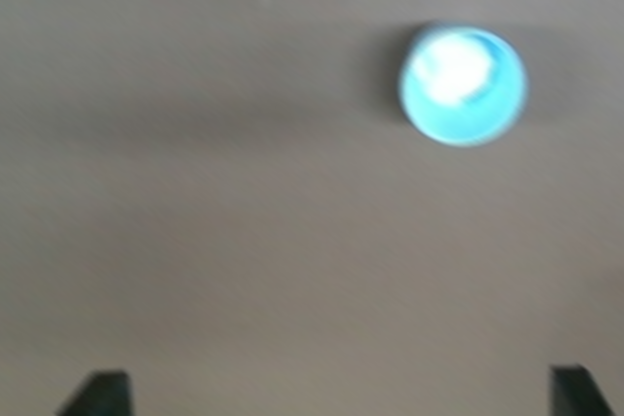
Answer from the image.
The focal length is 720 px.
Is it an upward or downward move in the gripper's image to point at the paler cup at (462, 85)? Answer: Up
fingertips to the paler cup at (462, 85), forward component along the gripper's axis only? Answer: 36.5 centimetres
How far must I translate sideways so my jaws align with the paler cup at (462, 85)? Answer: Right by 6.7 centimetres
